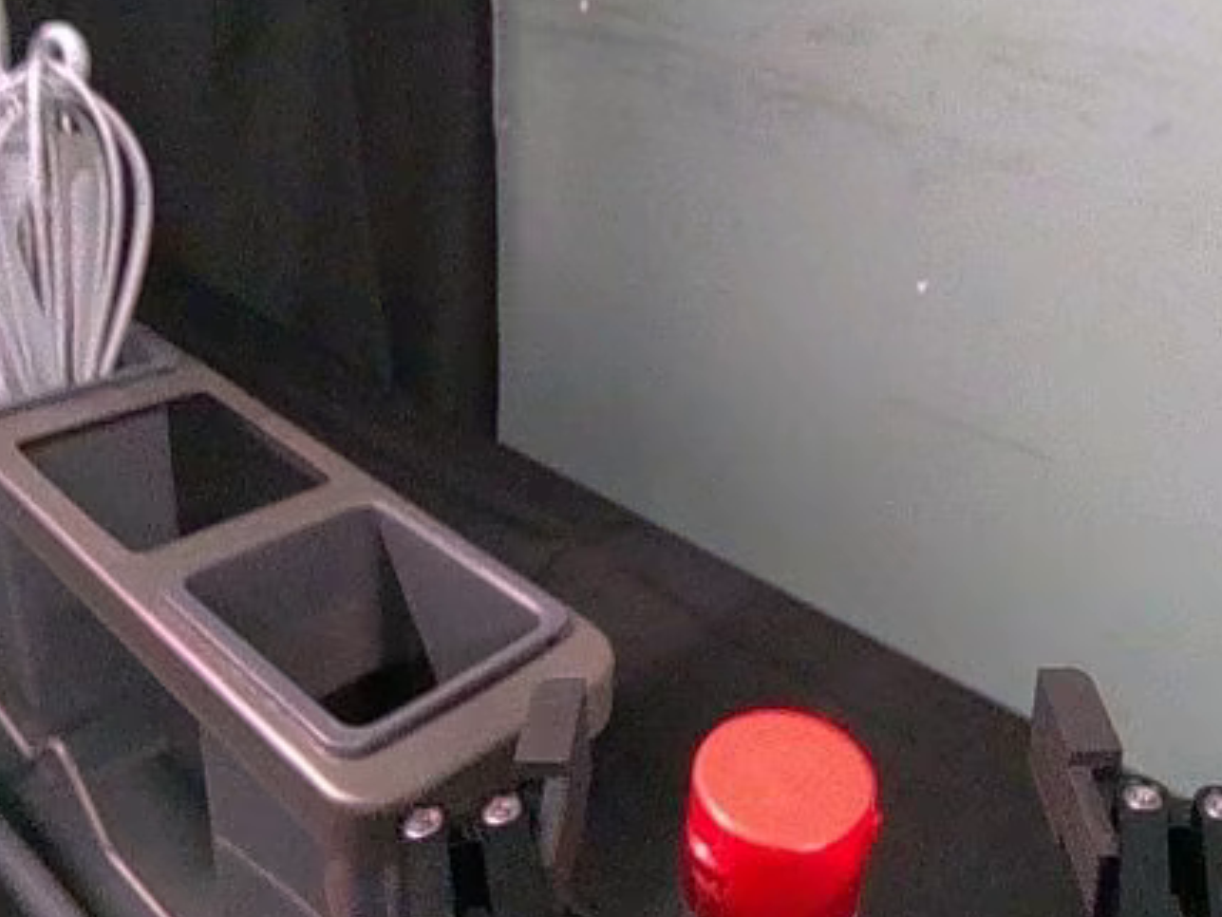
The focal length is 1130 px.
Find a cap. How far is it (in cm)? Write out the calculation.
Location: (779, 827)
Opposite edges: (685, 827), (878, 827)
Span in pixels = 878 - 685 = 193 px
Actual span ≈ 3.0 cm
Depth = focal length × actual span / span in pixels = 1130 × 3.0 / 193 = 17.6 cm
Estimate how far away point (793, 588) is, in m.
0.909
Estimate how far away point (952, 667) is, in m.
0.833
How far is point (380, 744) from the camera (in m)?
0.184
